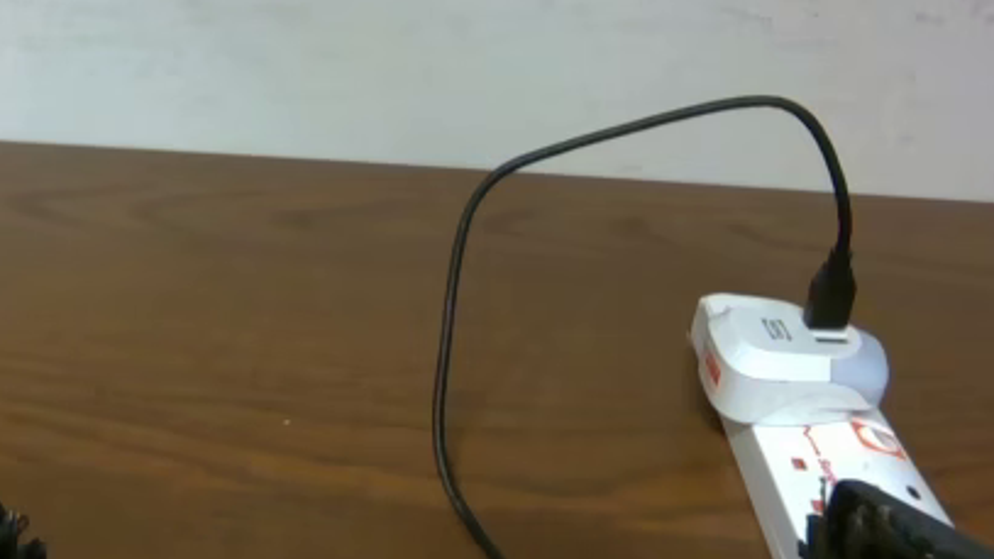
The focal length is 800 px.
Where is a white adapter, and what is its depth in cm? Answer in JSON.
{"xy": [794, 379], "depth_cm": 32.7}
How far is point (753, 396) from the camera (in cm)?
33.3
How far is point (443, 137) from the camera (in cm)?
60.3
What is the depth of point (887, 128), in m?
0.565
